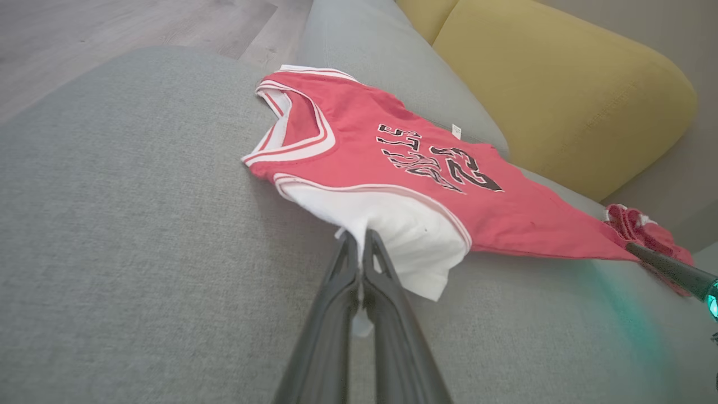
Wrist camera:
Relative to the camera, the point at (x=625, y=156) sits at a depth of 66.6 centimeters.
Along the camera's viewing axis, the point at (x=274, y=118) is 29.1 centimeters out.
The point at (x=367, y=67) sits 61.3 centimeters from the camera.
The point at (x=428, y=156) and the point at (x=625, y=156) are 69.3 centimeters apart.
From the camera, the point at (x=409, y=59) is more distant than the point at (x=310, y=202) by 61.4 centimeters.
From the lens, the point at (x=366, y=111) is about 33.5 centimeters away.
